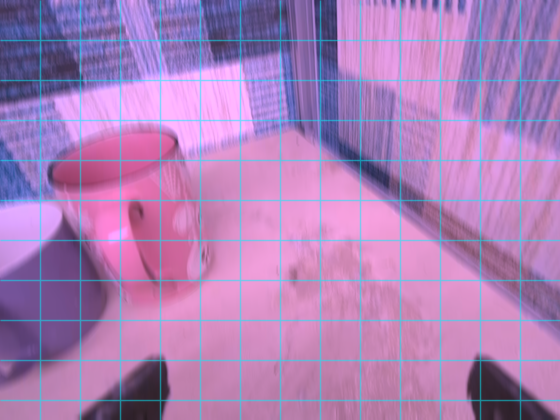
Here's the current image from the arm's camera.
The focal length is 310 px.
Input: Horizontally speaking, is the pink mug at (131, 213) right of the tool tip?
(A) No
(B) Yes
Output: (A) No
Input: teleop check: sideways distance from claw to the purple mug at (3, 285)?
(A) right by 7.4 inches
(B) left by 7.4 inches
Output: (B) left by 7.4 inches
